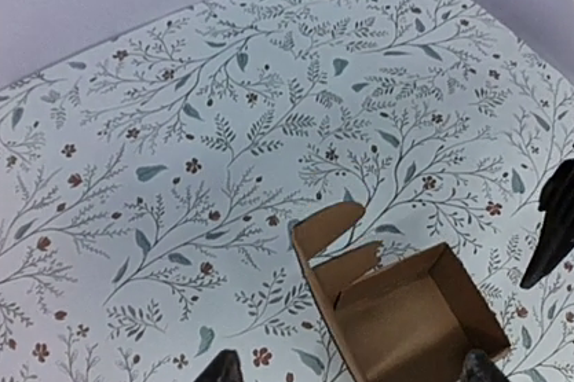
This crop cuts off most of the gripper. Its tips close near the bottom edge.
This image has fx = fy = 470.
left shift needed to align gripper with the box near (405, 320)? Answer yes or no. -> No
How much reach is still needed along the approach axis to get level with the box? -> 226 millimetres
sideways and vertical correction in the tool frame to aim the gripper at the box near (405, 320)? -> 47 millimetres to the right, 228 millimetres down
